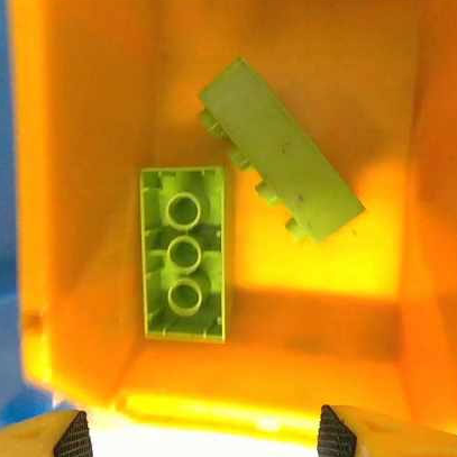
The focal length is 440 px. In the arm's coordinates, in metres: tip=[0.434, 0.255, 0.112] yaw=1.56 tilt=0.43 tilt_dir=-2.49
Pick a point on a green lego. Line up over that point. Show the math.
Green lego: at (244, 112)
Spot straight below the gripper: (260, 324)
Offset right in the picture ≈ -0.001 m
Offset up in the picture ≈ 0.078 m
Picture right, in the arm's axes = (cos(yaw), sin(yaw)) = (cos(1.56), sin(1.56)) = (0.011, 1.000)
Picture up, in the arm's axes = (-sin(yaw), cos(yaw)) = (-1.000, 0.011)
Move = offset right × picture right + offset up × picture up = -0.001 × (0.011, 1.000) + 0.078 × (-1.000, 0.011) = (-0.078, 0.000) m
Target = tip + move = (0.434, 0.255) + (-0.078, 0.000) = (0.356, 0.255) m
Distance to move = √((-0.078)² + 0.000²) = 0.078 m
Lined up already (within 0.02 m)? 0.078 ≥ 0.02, so no
